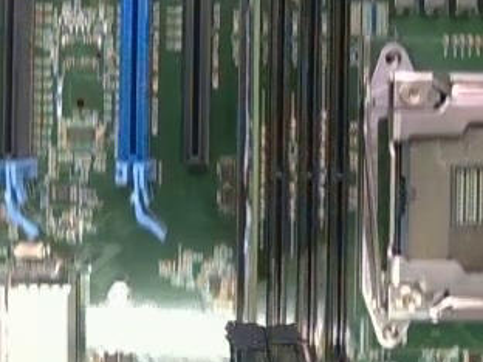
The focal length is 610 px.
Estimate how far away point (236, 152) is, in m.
0.210
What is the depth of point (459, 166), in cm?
20.8
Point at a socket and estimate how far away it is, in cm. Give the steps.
Position in the image: (476, 187)
Endpoints: (480, 73), (480, 321)
Span in pixels = 321 − 73 = 248 px
Real span ≈ 8.4 cm
Distance = focal length × real span / span in pixels = 610 × 8.4 / 248 = 20.7 cm
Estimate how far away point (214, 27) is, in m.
0.210
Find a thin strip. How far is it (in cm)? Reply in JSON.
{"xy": [246, 127], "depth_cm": 20.9}
